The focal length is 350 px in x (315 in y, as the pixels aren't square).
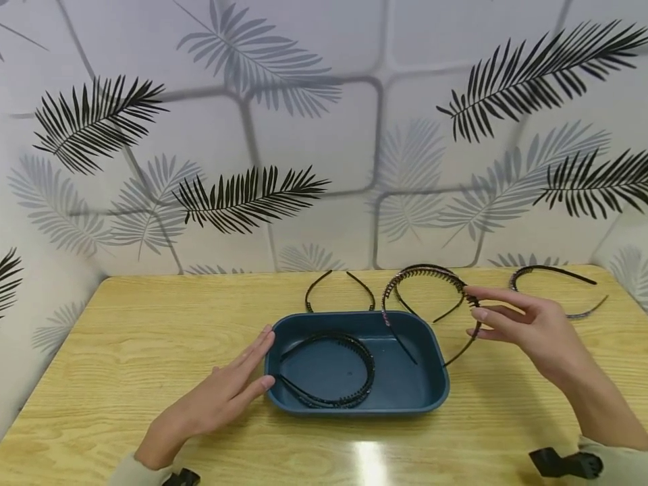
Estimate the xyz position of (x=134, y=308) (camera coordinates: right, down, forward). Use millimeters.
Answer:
(-368, 140, 641)

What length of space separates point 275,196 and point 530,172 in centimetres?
40.2

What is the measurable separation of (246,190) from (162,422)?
39.1cm

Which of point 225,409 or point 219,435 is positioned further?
point 219,435

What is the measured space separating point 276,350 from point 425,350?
23.0cm

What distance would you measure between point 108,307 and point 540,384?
2.441 ft

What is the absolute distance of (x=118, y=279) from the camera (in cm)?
71.6

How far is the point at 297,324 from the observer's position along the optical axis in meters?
0.57

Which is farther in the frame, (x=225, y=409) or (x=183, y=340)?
(x=183, y=340)

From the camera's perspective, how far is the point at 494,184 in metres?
0.59

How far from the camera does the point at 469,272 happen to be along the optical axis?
0.71 metres

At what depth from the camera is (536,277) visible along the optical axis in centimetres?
67.7

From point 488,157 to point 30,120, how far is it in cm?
68.1

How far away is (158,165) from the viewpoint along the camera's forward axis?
542 mm

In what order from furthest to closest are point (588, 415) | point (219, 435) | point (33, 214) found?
1. point (33, 214)
2. point (219, 435)
3. point (588, 415)

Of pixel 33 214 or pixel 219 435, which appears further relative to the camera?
pixel 33 214

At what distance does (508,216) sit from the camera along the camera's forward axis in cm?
64.0

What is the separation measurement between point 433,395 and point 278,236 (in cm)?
37.8

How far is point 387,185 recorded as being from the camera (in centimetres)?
59.1

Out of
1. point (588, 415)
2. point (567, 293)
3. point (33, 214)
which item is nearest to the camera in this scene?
point (588, 415)

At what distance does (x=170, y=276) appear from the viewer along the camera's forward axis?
71.1 centimetres

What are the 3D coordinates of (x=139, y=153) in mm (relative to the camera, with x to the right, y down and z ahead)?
(-290, -155, 521)

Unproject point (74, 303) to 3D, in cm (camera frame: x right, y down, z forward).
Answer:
(-48.0, 13.0, 62.4)
